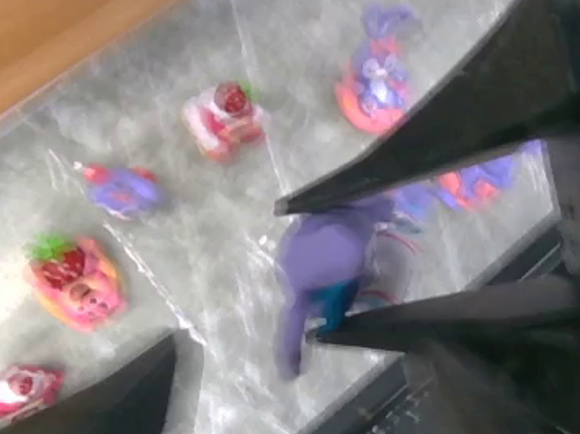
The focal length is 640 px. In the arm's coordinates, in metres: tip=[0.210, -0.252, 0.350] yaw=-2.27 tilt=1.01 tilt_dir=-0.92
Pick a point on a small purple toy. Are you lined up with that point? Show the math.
Small purple toy: pixel (129, 193)
Spot straight below the gripper: (173, 333)
Offset right in the image ≈ -0.036 m
Offset up in the image ≈ 0.089 m
Image right, in the arm's axes = (cos(yaw), sin(yaw)) = (cos(-2.27), sin(-2.27)) = (-0.644, -0.765)
Image up, in the arm's axes = (-sin(yaw), cos(yaw)) = (0.765, -0.644)
Move = offset right × image right + offset up × image up = -0.036 × (-0.644, -0.765) + 0.089 × (0.765, -0.644) = (0.091, -0.030) m
New position = tip + move = (0.210, -0.252) + (0.091, -0.030) = (0.301, -0.282) m
Length of the move = √(0.091² + (-0.030)²) = 0.096 m
Lined up (within 0.02 m)? 0.096 ≥ 0.02, so no
